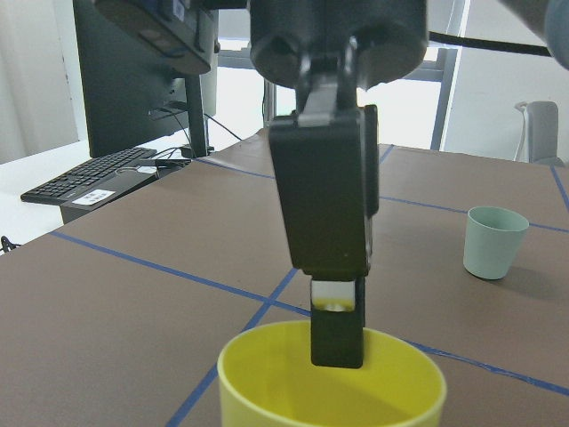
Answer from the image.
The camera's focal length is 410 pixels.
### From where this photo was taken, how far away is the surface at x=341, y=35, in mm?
Somewhere near 143 millimetres.

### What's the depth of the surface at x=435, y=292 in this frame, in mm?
That's 549 millimetres.

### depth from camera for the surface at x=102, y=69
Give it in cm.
About 83.5 centimetres.

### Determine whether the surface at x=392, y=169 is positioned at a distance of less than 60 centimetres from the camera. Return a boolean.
False

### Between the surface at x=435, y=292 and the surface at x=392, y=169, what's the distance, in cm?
It's about 48.3 centimetres.

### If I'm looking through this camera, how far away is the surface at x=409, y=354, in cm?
The camera is 15.8 centimetres from the surface at x=409, y=354.

